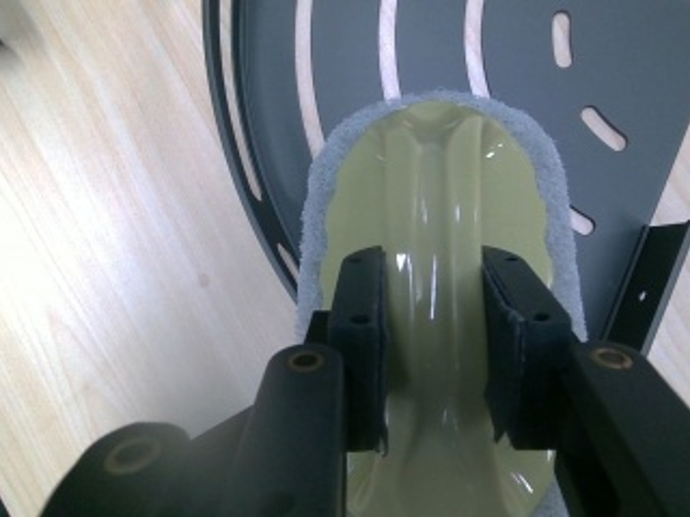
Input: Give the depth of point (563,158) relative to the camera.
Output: Around 20.7 cm.
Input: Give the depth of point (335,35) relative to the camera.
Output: Around 22.1 cm.
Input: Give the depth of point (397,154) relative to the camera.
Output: Around 9.5 cm.
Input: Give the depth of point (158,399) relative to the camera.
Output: Around 24.3 cm.
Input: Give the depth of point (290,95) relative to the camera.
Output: Around 22.6 cm.
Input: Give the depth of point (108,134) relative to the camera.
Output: Around 24.2 cm.
